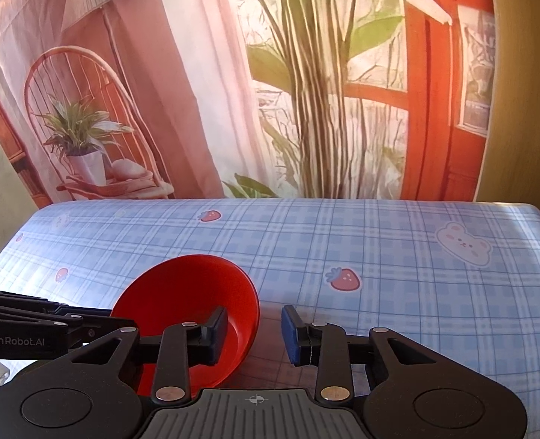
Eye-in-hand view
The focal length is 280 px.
the point at (268, 281) z-depth = 0.249 meters
the point at (243, 6) z-depth = 0.263 meters
the point at (24, 137) z-depth = 0.548 meters
